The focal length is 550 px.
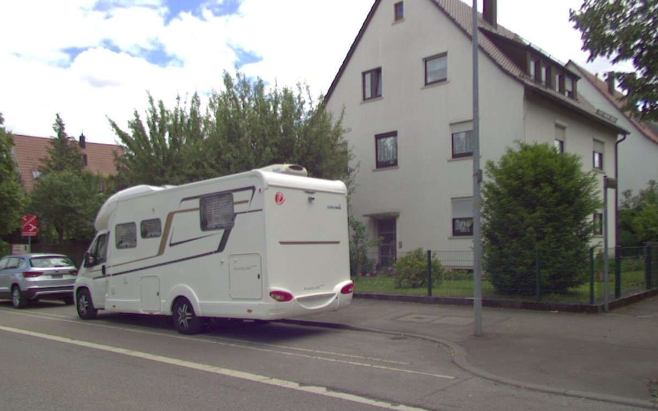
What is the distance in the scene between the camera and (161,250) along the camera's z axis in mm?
10480

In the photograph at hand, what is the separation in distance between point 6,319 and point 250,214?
8268 millimetres

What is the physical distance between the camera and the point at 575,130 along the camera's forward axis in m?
22.7

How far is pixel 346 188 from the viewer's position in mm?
10500

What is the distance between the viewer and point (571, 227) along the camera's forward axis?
1205cm

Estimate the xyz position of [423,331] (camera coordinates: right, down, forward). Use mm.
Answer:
(1678, 2199, 9765)

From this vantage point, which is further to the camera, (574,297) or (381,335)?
(574,297)

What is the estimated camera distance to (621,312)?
10595mm

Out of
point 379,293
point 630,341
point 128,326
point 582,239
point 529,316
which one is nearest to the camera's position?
point 630,341

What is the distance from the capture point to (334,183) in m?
10.3

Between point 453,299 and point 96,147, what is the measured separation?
5065 cm

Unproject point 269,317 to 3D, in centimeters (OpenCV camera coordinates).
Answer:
(-96, 173, 859)

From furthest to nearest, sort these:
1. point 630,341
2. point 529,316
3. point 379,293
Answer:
point 379,293 > point 529,316 > point 630,341

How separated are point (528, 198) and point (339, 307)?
16.9ft

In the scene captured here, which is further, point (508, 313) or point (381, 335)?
point (508, 313)

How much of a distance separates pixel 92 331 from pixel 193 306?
2585 mm

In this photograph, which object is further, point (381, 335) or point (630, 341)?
point (381, 335)

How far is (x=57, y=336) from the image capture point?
975 centimetres

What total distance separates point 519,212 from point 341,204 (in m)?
4.33

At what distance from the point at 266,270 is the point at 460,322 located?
12.8 ft

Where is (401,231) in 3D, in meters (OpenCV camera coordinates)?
(2.85, 1.02, 21.82)

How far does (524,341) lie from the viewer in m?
8.29

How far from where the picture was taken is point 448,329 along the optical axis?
9.66 meters
